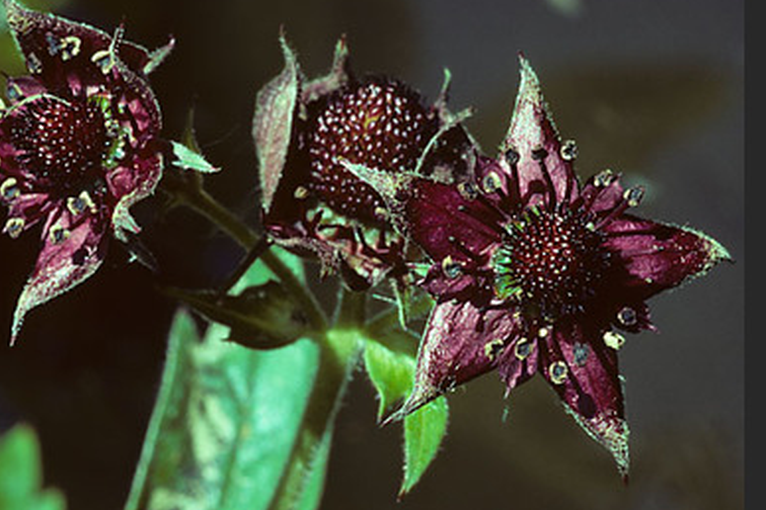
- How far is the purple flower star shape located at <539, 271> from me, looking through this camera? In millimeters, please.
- 117 millimetres, roughly.
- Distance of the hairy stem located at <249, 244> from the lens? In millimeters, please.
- The depth is 133 millimetres.
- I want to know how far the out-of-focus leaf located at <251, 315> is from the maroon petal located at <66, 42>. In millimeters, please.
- roughly 26 millimetres
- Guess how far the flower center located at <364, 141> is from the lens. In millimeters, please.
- I'd estimate 124 millimetres.
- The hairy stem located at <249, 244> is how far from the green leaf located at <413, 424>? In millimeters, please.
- It's about 20 millimetres.
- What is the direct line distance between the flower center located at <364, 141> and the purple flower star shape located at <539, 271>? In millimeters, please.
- Looks like 17 millimetres.
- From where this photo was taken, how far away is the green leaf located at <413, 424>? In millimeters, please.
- Its depth is about 127 millimetres.
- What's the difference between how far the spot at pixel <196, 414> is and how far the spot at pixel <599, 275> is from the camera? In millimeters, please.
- Something like 44 millimetres.
